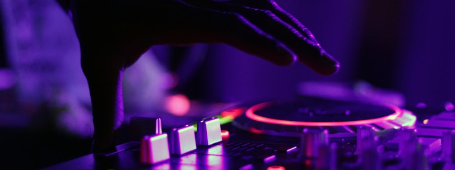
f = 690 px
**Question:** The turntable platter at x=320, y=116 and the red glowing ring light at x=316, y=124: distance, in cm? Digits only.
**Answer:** 2.9

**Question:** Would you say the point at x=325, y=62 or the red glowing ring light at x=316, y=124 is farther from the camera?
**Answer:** red glowing ring light at x=316, y=124

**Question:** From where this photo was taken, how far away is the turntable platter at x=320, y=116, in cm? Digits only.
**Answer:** 56.6

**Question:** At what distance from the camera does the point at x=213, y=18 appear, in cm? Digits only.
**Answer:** 45.6

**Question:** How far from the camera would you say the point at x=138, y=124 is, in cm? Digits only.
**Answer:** 50.3

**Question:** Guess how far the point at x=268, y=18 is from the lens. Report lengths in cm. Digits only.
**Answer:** 47.3

